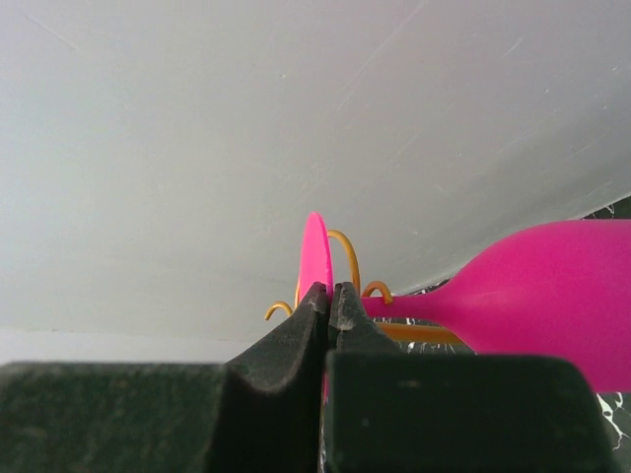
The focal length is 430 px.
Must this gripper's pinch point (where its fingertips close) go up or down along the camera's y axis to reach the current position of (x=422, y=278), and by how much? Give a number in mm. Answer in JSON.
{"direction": "down", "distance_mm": 45}

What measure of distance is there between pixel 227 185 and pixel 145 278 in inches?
12.26

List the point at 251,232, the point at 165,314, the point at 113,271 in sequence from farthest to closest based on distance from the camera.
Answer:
the point at 165,314 > the point at 113,271 > the point at 251,232

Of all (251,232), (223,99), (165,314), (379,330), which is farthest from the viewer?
(165,314)

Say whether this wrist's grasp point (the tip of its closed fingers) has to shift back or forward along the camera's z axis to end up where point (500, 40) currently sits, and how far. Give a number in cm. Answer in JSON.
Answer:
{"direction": "forward", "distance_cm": 11.0}

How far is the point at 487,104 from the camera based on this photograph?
1.021 feet

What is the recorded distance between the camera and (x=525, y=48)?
263 mm

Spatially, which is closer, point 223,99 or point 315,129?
point 223,99

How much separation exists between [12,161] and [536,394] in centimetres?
47.2

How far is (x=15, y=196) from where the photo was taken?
0.456 m

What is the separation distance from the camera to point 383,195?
0.435 m

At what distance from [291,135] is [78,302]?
1.911 ft

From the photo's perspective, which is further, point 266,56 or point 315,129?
point 315,129

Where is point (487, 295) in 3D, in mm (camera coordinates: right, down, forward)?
(68, 23, 163)

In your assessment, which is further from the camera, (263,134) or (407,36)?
(263,134)

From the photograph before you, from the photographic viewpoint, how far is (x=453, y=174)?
1.300 ft

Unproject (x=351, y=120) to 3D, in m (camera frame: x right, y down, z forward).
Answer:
(0.029, -0.091, 0.334)

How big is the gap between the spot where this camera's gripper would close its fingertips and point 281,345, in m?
0.062

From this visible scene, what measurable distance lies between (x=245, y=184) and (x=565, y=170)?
0.306m

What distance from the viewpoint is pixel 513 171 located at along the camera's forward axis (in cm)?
38.7

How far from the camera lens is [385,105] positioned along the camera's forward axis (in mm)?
317

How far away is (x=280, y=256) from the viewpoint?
1.932ft

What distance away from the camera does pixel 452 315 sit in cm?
16.9

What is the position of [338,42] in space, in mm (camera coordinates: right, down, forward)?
(15, -122, 268)

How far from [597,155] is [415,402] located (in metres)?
0.415

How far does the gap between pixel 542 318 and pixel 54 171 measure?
42.6 cm

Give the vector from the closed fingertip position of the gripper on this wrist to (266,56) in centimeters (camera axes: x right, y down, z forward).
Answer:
(-3.7, -13.6, 13.4)
